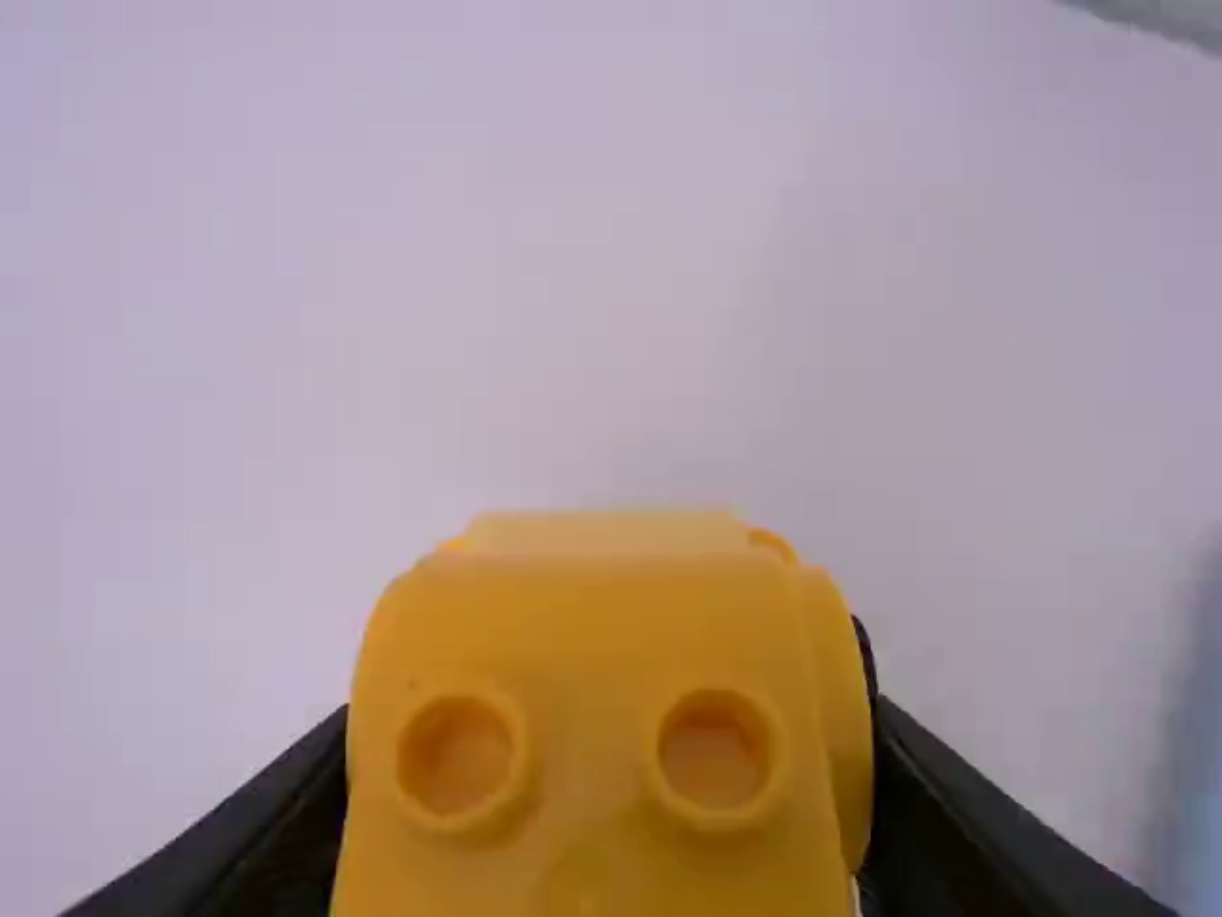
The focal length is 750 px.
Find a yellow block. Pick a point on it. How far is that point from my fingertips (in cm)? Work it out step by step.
Where the fingertips would meet: at (618, 742), depth ≈ 9.5 cm
Yellow block: at (608, 715), depth ≈ 6.6 cm
Forward = object depth - fingertip depth = 6.6 - 9.5 = -2.9 cm
Right of the fingertips ≈ -0.1 cm
Down from the fingertips ≈ -1.3 cm
Total distance = sqrt(forward^2 + right^2 + down^2) = sqrt((-2.9)^2 + (-0.1)^2 + (-1.3)^2) = 3.2 cm
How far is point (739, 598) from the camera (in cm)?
7.2
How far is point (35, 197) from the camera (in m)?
0.240
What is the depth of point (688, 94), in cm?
25.3
